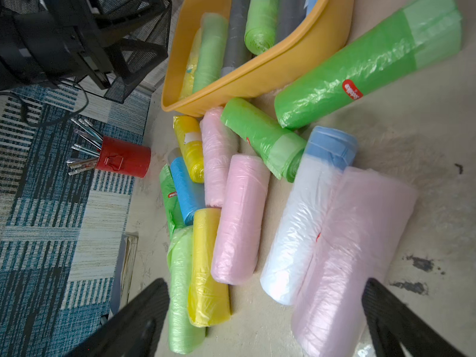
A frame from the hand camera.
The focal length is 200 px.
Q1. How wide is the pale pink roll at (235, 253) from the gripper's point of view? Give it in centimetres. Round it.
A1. Something like 5 centimetres.

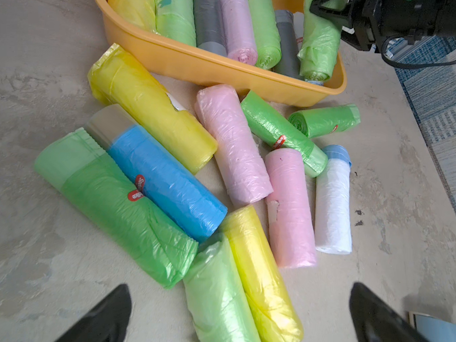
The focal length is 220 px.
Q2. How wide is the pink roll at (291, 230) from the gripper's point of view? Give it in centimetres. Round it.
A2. Something like 5 centimetres.

